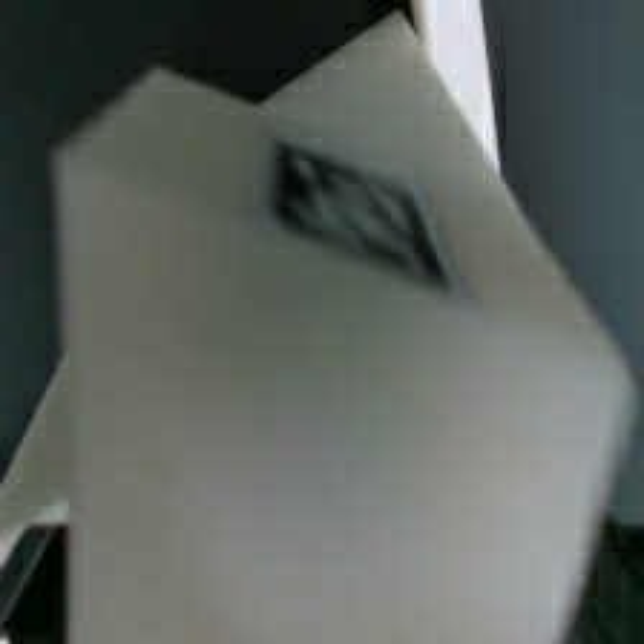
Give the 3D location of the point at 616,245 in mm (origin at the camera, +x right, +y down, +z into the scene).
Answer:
(147, -20, 231)

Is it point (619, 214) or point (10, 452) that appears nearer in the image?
point (619, 214)

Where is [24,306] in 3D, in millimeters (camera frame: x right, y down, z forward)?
(-156, -3, 236)

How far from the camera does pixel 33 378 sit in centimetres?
24.6

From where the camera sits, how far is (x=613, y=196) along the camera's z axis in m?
0.225

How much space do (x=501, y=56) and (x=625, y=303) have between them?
106 mm

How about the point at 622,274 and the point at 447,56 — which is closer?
the point at 447,56

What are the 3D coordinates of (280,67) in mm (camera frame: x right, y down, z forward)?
(-21, -63, 205)

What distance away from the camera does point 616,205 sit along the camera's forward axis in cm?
22.6

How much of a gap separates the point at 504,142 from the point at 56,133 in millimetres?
210

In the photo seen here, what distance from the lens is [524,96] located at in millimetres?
212

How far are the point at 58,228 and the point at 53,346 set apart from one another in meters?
0.039

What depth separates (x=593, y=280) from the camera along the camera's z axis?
0.237 m

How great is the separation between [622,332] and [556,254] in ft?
0.162

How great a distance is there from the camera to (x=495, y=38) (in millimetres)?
203

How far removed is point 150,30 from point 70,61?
0.125 feet

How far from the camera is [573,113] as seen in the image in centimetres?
21.4

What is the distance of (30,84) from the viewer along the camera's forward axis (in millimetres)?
206

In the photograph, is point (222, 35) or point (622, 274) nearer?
point (222, 35)

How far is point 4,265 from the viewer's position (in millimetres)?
230

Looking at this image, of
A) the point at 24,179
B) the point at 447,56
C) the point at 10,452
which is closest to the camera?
the point at 447,56

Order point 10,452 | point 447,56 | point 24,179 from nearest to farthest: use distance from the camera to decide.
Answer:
point 447,56
point 24,179
point 10,452

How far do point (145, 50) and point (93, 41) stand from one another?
0.89 inches
